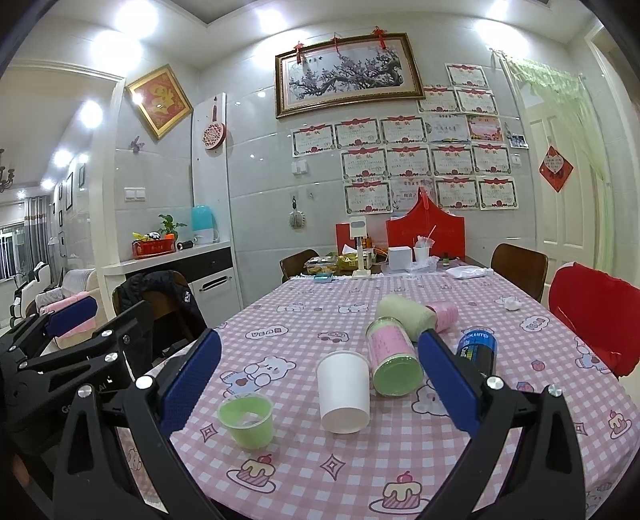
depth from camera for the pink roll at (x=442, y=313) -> I'd estimate 41.2 centimetres.
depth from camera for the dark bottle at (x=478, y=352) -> I'd estimate 24.0 centimetres.
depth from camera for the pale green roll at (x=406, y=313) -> I'd estimate 40.4 centimetres.
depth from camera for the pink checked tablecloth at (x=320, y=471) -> I'd estimate 17.7 centimetres.
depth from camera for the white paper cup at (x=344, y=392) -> I'd estimate 23.6 centimetres.
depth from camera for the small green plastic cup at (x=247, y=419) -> I'd estimate 25.2 centimetres.
